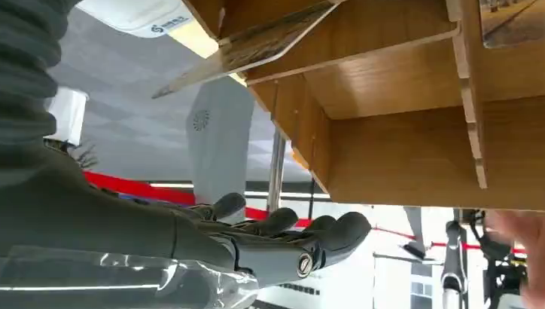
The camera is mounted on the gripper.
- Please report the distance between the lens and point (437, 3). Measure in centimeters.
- Seen from the camera, point (437, 3) lies at a depth of 12.0 cm.
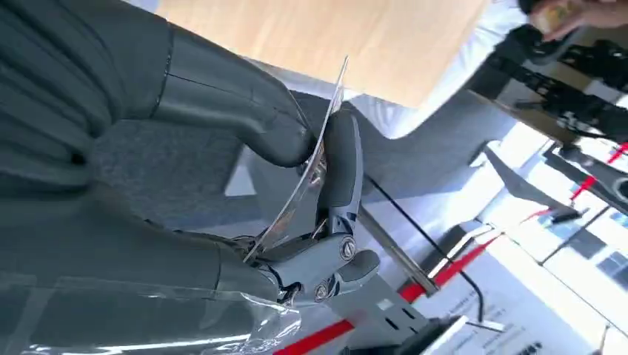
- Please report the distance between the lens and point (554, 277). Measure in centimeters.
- Seen from the camera, point (554, 277) lies at a depth of 481.3 cm.
